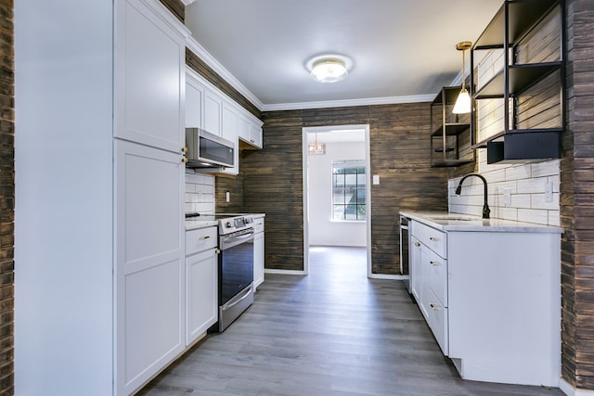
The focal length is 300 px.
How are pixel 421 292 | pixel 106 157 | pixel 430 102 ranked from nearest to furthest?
1. pixel 106 157
2. pixel 421 292
3. pixel 430 102

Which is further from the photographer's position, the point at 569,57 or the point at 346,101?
the point at 346,101

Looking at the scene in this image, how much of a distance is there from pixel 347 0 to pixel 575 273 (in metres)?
2.24

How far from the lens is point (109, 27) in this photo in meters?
1.46

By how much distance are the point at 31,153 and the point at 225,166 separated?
1.69m

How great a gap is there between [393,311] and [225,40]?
9.83 feet

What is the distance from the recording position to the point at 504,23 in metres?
1.82

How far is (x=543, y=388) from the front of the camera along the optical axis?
69.9 inches

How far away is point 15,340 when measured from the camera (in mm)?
1552

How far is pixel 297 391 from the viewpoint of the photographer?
1763 millimetres

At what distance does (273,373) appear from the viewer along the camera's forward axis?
6.39ft

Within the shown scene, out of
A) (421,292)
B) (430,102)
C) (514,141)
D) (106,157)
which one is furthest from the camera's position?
(430,102)

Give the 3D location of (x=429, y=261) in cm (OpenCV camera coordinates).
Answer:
(103, 49, 237)

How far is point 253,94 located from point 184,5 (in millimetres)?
1954

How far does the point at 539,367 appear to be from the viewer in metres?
1.79

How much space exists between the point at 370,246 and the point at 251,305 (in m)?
1.93

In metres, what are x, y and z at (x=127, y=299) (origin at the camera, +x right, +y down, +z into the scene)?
(-0.86, 0.51, 1.54)

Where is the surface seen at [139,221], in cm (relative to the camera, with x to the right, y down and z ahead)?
(-84, 12, 162)

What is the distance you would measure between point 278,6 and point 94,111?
1.52 meters

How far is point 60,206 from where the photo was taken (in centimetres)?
151

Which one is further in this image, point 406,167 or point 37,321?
point 406,167

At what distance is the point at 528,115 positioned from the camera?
7.08ft

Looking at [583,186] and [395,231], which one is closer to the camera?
[583,186]
